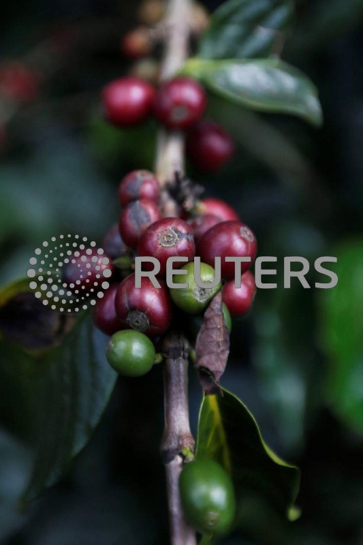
How far would I have to move to get from the green coffee cherry at 207,496 to the dried brown leaf at 212,347 in a straight line?
About 3.2 cm apart.
Where along the depth axis is the red coffee cherry at 144,306, counting from the camera?
Estimated at 21.7 cm.
Would you say the green leaf at 259,85 or the cluster of coffee cherries at 163,244 is farther from the camera?
The green leaf is farther.
closest to cam between the green coffee cherry at 207,496 and the surface at 312,364?
The green coffee cherry at 207,496 is nearer.
Please report the distance between the lens and the dried brown leaf at 212,347.
Roughly 20.9 cm from the viewpoint.
is the camera less than 60 cm away from the surface at 305,30
(yes/no)
yes
camera to the surface at 175,424 distance pls
Roughly 21.4 cm from the viewpoint.
Estimate depth: the surface at 194,277.
That's 21.6 cm.
